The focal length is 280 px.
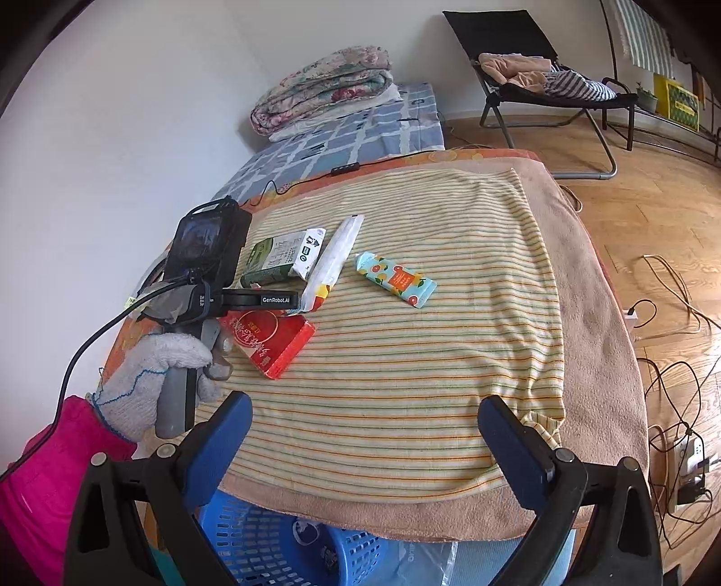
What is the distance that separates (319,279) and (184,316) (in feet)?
0.573

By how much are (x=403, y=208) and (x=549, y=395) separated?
0.309 m

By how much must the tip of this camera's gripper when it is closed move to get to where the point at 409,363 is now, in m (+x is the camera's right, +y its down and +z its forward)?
(0.043, 0.010, 0.123)

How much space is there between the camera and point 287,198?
0.584 m

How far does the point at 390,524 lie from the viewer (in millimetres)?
179

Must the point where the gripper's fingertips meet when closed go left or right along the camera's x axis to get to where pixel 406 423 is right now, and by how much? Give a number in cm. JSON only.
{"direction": "right", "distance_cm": 3.7}

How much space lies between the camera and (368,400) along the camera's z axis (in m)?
0.244

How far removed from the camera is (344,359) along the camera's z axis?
0.913 ft

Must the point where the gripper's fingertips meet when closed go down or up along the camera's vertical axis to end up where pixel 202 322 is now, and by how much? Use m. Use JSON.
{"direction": "up", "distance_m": 0.029}

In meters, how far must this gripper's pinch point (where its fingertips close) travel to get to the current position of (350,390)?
0.132

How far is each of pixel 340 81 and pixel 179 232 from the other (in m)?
1.156

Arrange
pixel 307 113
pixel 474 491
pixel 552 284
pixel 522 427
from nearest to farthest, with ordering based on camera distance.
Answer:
pixel 522 427 < pixel 474 491 < pixel 552 284 < pixel 307 113

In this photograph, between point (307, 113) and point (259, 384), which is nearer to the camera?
point (259, 384)

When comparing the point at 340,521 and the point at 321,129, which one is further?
the point at 321,129

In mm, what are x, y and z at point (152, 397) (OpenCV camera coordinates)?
(-165, 66, 165)

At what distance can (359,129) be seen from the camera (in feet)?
2.708

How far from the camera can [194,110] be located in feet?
2.745

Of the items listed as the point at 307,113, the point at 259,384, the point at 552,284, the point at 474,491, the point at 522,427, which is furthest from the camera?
the point at 307,113

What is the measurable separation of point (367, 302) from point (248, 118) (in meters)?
1.521

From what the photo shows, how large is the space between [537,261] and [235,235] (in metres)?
0.312

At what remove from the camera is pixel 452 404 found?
0.708 ft

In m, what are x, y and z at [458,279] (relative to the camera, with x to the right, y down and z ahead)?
(0.104, -0.036, 0.288)

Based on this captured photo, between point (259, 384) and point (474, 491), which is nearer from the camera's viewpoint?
point (474, 491)

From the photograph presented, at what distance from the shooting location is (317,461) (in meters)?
0.228

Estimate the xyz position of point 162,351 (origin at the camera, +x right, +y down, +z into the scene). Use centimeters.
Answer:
(-14.9, 2.9, 16.6)

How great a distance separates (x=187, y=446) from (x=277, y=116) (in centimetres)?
143.5

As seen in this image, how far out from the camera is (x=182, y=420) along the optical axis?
18.6 centimetres
